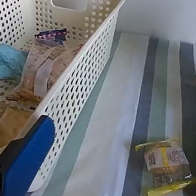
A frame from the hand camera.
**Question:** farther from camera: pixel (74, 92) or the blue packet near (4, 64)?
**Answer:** blue packet near (4, 64)

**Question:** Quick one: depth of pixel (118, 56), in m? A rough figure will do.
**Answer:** 0.38

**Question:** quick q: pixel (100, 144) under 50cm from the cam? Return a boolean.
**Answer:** true

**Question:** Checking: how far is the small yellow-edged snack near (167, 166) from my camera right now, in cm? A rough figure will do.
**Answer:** 21

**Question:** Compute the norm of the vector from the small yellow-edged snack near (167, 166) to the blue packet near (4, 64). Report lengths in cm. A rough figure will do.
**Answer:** 26

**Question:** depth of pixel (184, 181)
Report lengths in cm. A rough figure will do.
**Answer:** 21

